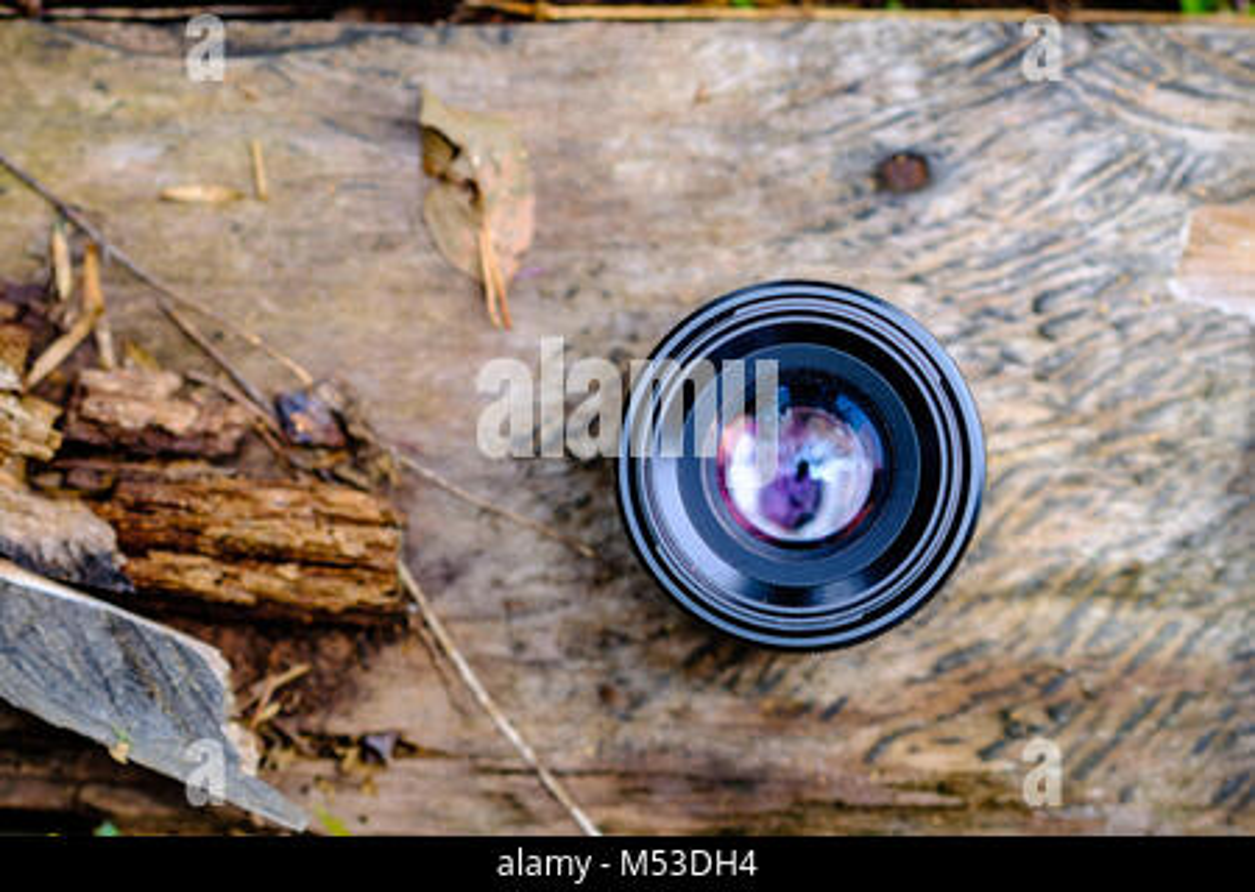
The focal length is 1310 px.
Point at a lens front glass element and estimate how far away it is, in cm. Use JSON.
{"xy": [801, 472], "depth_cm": 24.2}
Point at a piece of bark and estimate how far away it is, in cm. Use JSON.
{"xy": [260, 544], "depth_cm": 22.9}
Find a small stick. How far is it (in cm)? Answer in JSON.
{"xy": [492, 706], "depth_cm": 23.8}
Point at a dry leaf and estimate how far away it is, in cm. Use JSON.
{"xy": [478, 196], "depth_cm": 23.5}
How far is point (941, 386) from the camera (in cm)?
21.8
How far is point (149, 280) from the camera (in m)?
0.24
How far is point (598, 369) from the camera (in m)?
0.24
